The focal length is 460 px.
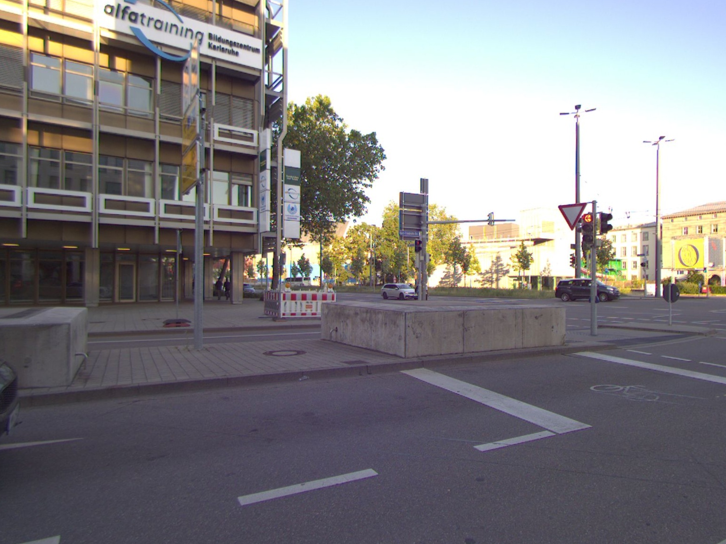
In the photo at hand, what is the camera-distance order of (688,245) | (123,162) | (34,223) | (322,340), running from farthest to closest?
(688,245), (123,162), (34,223), (322,340)

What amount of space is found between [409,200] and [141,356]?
2184cm

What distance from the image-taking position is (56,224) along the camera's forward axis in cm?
2164

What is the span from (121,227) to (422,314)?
19989 mm

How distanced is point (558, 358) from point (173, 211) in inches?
795

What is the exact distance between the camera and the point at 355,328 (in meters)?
9.09

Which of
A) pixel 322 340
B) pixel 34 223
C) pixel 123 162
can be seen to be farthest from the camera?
pixel 123 162

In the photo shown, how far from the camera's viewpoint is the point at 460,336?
8079 millimetres

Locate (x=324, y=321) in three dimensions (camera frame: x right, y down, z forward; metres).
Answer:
(-0.86, 1.09, 10.53)

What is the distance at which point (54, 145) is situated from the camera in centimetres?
2178

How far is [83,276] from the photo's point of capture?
24696 mm

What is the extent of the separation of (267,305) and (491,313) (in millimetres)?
11724

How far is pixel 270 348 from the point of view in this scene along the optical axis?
8.76m

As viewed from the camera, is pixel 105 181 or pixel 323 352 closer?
pixel 323 352

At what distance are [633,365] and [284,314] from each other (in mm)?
13510

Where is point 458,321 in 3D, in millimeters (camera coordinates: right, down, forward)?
(1688, 841, 8097)

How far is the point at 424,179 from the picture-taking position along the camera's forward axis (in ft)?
93.3

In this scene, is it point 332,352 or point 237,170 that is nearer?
point 332,352

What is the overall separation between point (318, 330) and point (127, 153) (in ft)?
57.4

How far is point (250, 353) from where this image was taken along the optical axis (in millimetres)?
8056

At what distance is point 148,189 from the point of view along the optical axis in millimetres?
23713

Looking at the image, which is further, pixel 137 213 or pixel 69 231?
pixel 137 213

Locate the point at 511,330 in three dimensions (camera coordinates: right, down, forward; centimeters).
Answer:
(286, 108, 875)
